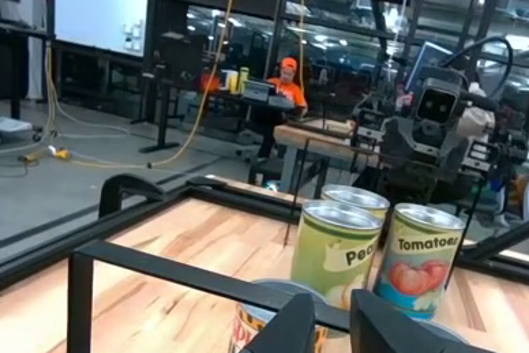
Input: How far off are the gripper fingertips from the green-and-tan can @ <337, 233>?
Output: It measures 23 centimeters.
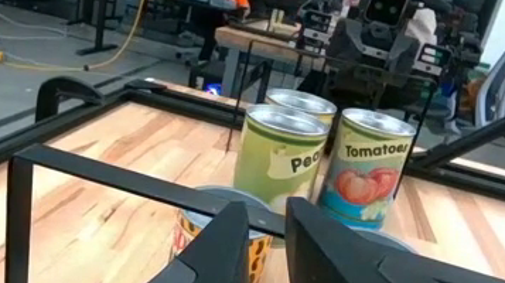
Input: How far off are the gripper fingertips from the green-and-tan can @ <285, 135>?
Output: It measures 23 centimeters.
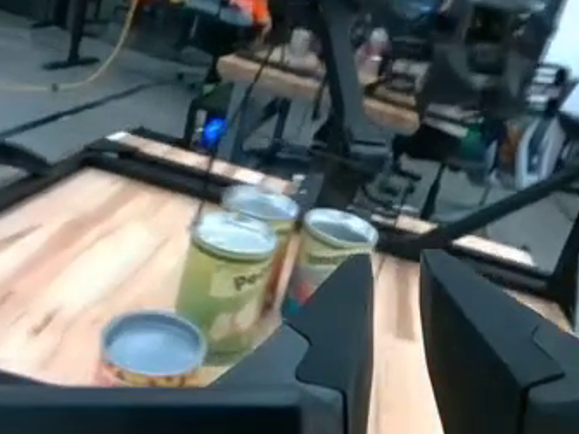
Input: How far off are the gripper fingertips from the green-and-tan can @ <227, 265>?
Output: It measures 31 centimeters.
